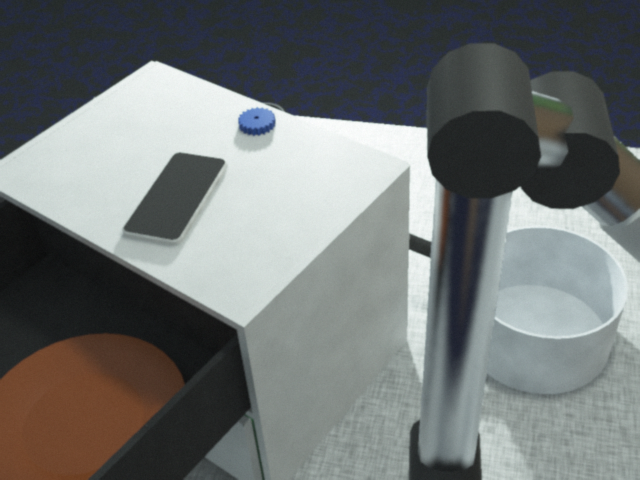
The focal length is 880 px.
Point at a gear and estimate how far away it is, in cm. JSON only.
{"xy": [256, 121], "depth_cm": 106.1}
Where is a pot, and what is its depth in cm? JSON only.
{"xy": [552, 302], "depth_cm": 124.3}
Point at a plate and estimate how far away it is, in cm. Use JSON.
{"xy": [79, 404], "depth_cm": 95.8}
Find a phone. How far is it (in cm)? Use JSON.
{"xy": [175, 199], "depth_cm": 96.8}
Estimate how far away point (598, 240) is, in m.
1.334
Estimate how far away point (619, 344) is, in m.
1.187
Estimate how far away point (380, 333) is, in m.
1.123
